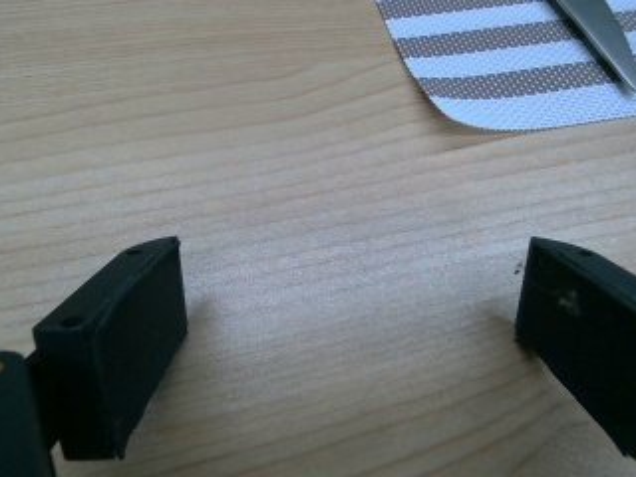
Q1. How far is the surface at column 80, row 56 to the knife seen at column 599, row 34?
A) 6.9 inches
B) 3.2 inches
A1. A

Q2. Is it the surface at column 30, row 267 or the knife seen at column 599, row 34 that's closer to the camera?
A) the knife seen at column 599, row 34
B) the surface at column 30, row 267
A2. B

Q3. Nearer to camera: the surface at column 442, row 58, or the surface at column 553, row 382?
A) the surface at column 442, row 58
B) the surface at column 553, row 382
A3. B

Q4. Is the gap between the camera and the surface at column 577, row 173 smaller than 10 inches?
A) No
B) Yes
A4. B

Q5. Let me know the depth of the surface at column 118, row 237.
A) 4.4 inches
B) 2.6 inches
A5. A

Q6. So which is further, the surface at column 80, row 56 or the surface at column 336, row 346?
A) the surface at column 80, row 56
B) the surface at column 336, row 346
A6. A

